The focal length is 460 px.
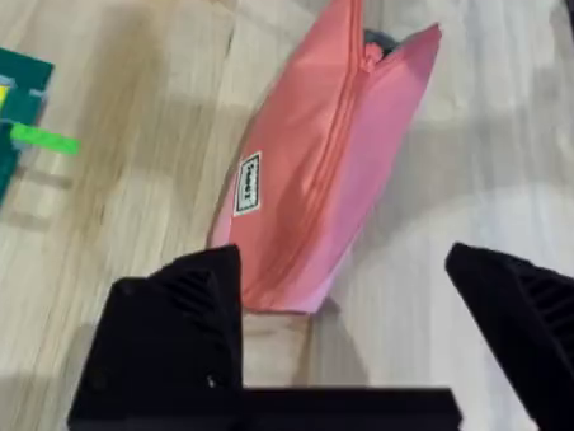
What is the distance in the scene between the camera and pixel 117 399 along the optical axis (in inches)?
3.80

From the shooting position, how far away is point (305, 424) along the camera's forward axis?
0.292ft

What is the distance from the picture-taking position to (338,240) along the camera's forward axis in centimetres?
27.5

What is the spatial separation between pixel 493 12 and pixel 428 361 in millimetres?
388

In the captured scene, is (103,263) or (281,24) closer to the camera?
(103,263)

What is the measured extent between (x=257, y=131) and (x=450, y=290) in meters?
0.189

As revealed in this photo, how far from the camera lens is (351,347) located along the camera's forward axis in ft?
1.008

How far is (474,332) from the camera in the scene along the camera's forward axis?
35.1cm

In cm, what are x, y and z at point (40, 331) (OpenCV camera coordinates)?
(-13.3, 6.2, 23.6)

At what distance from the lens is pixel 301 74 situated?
28.4 centimetres

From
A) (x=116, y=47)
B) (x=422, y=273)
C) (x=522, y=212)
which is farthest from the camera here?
(x=522, y=212)

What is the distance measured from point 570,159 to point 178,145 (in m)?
0.381

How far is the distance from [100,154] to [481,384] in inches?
11.96

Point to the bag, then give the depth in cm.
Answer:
(327, 158), 24.0 cm

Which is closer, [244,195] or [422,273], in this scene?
[244,195]

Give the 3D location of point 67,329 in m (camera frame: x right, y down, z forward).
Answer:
(-0.120, 0.063, 0.242)

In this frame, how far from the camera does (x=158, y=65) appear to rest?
0.328m

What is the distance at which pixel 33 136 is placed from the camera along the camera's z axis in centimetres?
21.7
